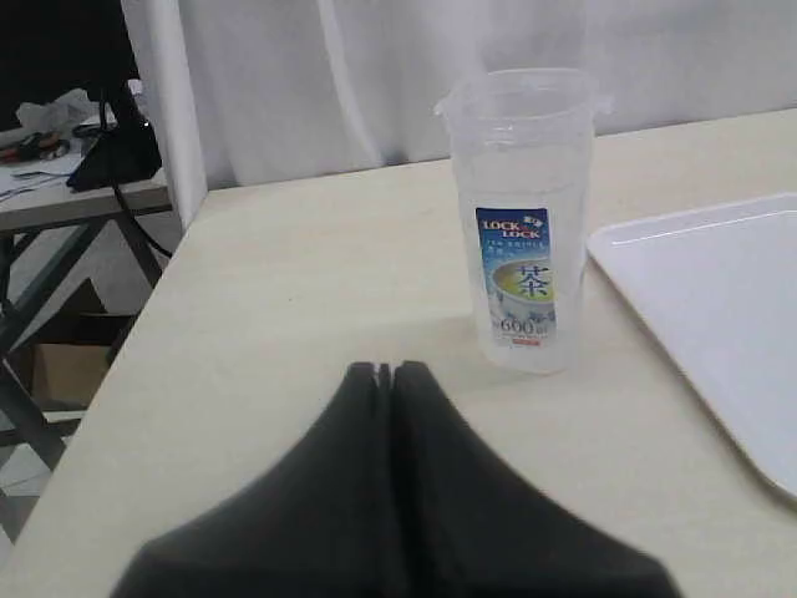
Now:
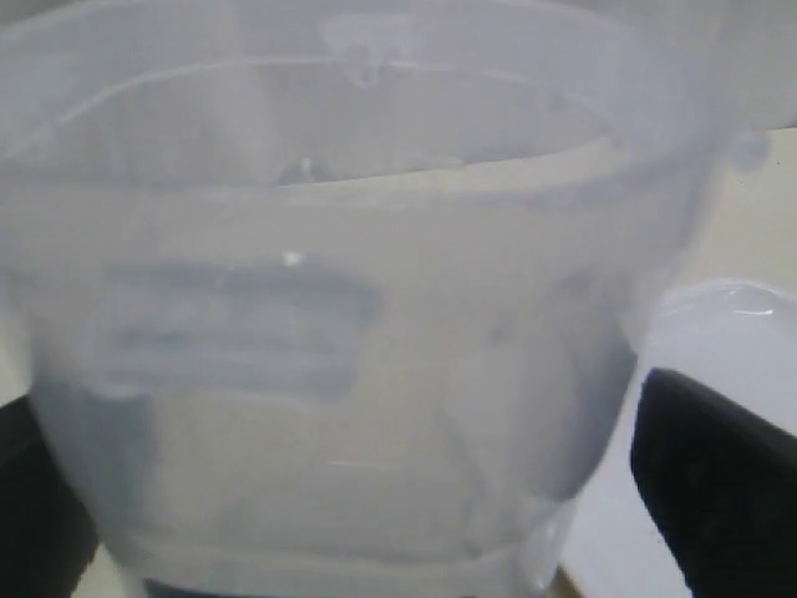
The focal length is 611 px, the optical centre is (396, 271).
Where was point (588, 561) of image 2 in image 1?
[645, 306]
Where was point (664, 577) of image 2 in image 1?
[683, 314]
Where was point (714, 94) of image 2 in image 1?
out of view
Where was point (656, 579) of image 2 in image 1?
[679, 314]
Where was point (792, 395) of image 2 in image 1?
out of view
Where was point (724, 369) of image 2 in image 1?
[768, 240]
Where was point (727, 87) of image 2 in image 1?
out of view
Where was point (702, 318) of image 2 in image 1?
[769, 215]
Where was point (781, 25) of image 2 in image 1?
out of view
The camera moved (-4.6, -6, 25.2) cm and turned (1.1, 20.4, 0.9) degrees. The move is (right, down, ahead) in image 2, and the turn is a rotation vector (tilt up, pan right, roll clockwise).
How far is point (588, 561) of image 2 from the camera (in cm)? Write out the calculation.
Match in image 1: (645, 306)
Lens distortion: small
With the camera's turn undone = (645, 306) rotated by (-1.1, -20.4, -0.9) degrees = (416, 313)
Parallax in y = 313 - 561 = -248 px
Pixels from centre = 313 - 271 = 42 px
Depth = (focal length × move down - pixels from centre × move ahead) / parallax = (611 × (-6) - 42 × 25.2) / (-248) = (-3666 - 1058.4) / (-248) = -4724.4 / (-248) = 19.0 cm
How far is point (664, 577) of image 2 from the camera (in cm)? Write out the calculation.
Match in image 1: (683, 314)
Lens distortion: small
With the camera's turn undone = (683, 314) rotated by (-1.1, -20.4, -0.9) degrees = (448, 319)
Parallax in y = 319 - 577 = -258 px
Pixels from centre = 319 - 271 = 48 px
Depth = (focal length × move down - pixels from centre × move ahead) / parallax = (611 × (-6) - 48 × 25.2) / (-258) = (-3666 - 1209.6) / (-258) = -4875.6 / (-258) = 18.9 cm
